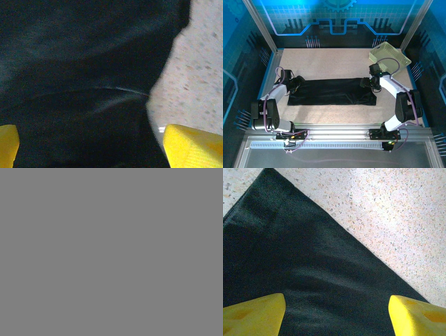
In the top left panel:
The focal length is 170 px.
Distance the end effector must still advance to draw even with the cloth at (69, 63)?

6.4 cm

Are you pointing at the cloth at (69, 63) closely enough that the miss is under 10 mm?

nope

